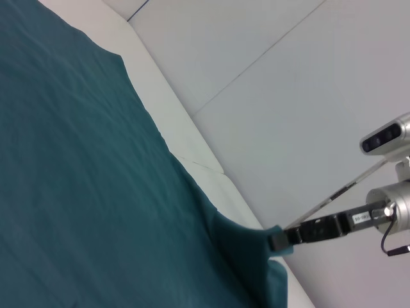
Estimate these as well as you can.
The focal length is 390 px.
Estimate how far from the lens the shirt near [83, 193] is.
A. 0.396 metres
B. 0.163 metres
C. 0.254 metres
A
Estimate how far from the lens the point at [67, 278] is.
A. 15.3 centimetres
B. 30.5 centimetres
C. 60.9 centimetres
B
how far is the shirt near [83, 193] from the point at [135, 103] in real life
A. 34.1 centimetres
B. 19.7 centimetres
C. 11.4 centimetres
A
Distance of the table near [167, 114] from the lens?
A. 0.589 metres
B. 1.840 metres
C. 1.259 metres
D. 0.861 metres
D
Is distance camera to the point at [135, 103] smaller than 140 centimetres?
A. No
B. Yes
B
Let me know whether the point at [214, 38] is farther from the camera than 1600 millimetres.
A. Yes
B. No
B
